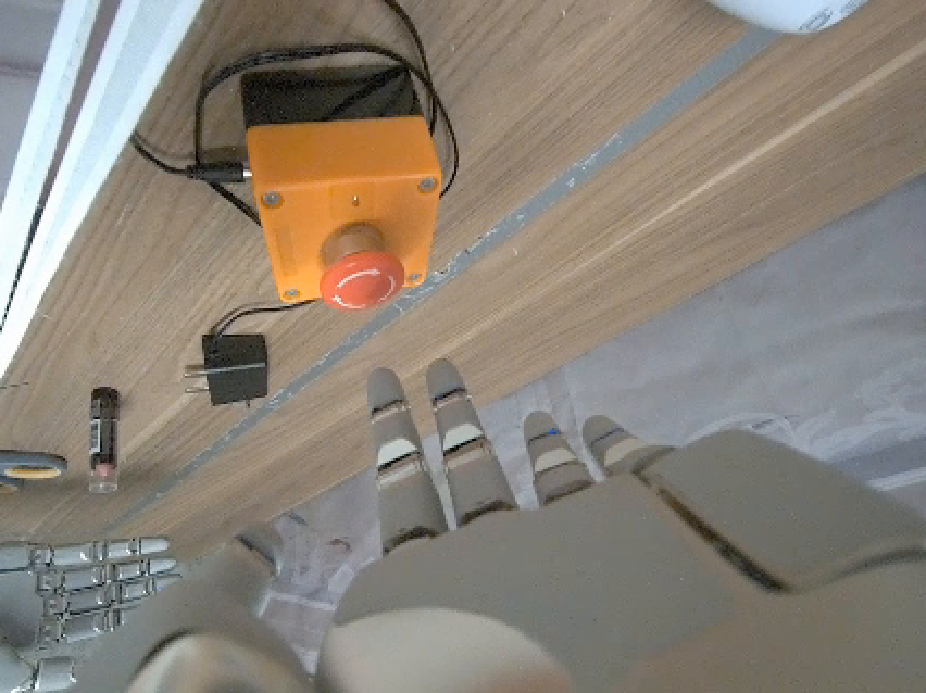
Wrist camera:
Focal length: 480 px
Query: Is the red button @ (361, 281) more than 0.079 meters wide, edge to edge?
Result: no
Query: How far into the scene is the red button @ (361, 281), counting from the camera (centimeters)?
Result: 21.2 centimeters
